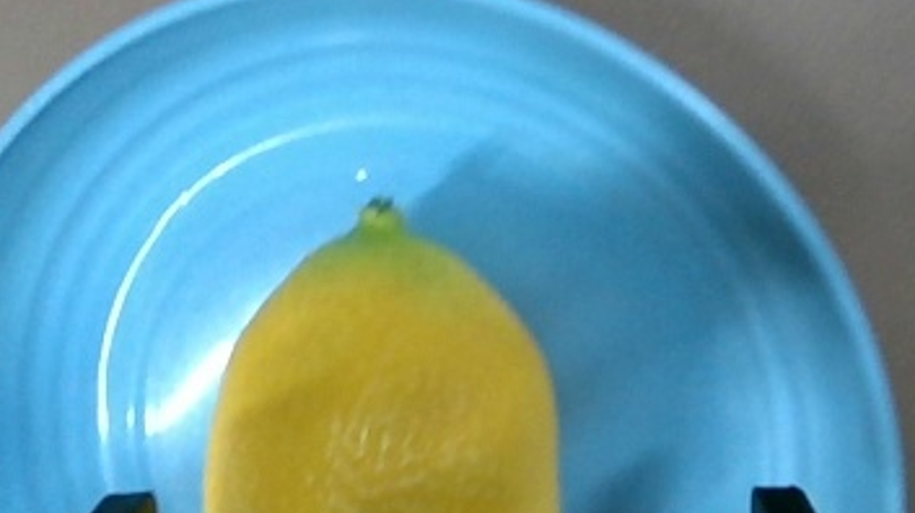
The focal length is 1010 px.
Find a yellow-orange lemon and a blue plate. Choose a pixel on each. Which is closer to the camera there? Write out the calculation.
Yellow-orange lemon: pixel (382, 483), depth ~ 14.3 cm
Blue plate: pixel (729, 343), depth ~ 18.8 cm
Depths: 14.3 < 18.8
Closer to the camera: yellow-orange lemon
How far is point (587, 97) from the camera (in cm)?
18.4
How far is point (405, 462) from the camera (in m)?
0.14
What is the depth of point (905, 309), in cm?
19.3
